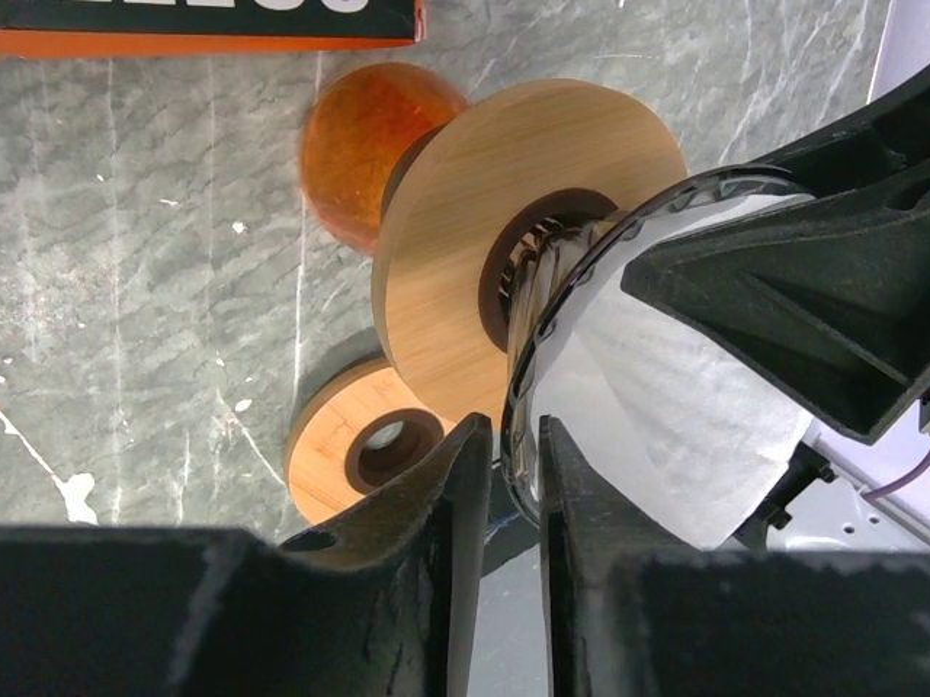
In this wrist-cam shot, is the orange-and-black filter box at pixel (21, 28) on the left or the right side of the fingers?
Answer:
Left.
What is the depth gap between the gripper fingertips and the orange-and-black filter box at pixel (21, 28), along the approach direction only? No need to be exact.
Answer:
10cm.
